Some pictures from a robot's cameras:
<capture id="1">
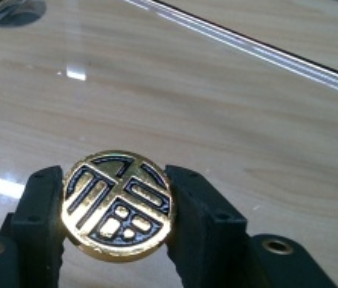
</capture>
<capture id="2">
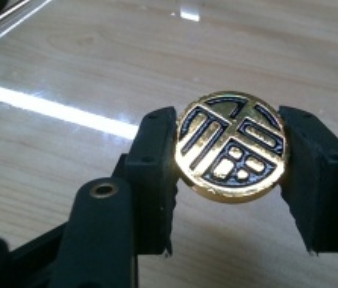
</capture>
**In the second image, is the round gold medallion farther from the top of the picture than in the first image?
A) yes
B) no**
B

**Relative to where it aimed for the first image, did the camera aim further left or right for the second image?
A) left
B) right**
A

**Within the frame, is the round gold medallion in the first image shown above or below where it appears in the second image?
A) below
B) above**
A

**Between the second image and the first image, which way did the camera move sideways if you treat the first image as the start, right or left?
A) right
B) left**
B

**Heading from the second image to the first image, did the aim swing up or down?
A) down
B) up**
B

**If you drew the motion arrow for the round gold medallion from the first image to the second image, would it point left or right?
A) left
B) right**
B

